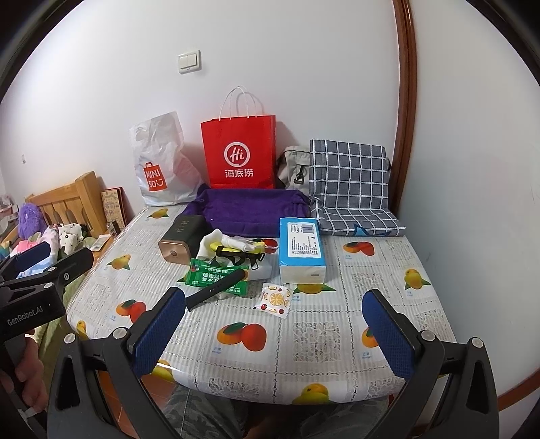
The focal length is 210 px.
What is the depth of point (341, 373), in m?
0.253
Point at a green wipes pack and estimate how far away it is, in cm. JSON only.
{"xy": [216, 277], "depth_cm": 37.7}
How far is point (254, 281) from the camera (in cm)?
42.0
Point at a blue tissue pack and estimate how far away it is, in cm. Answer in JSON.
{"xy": [302, 249], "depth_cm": 40.9}
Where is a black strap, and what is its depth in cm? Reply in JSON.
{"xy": [229, 253], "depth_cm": 38.7}
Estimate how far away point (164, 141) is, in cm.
54.1
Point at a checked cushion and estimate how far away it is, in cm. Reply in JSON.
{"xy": [351, 182], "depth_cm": 60.5}
